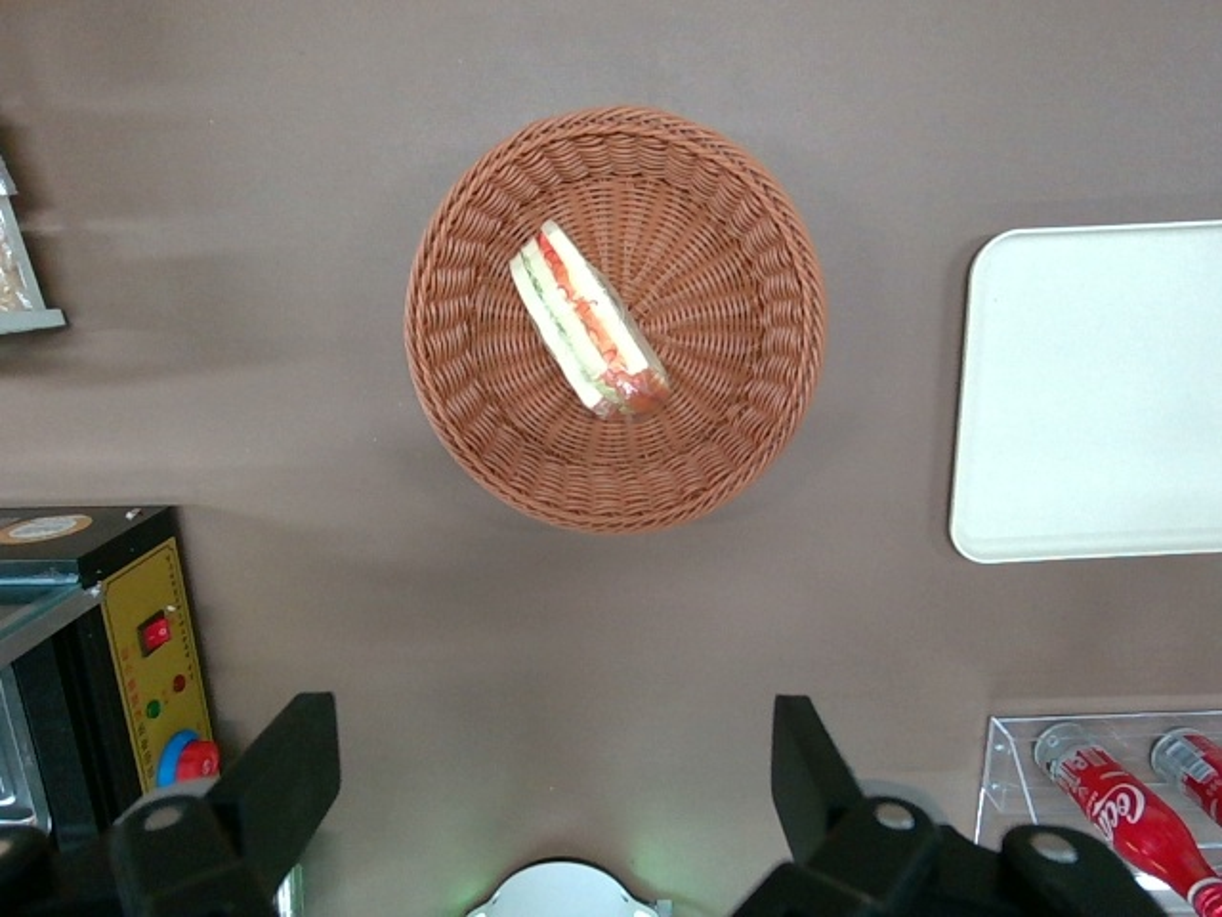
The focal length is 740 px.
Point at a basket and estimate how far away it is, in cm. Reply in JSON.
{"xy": [480, 402], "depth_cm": 56.4}
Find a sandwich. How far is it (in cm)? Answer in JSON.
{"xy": [589, 321], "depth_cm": 47.0}
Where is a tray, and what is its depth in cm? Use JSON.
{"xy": [1096, 394], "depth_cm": 58.4}
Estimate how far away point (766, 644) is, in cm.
64.4
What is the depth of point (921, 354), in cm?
57.7
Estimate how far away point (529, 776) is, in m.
0.68
